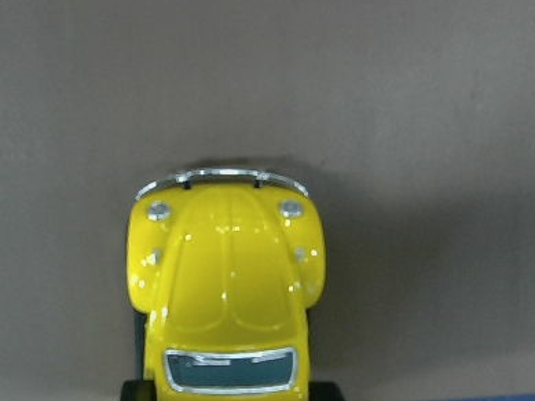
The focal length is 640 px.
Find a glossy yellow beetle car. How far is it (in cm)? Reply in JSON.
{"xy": [226, 254], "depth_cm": 14.3}
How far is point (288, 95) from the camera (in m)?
0.16
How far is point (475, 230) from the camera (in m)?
0.17
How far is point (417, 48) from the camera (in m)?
0.16
